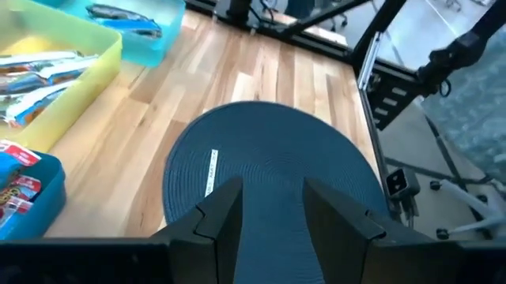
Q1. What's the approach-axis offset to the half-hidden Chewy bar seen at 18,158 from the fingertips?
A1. 13.9 centimetres

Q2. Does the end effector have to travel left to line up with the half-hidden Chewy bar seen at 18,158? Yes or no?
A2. yes

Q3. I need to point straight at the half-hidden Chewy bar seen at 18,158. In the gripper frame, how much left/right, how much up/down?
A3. left 25.0 centimetres, down 4.6 centimetres

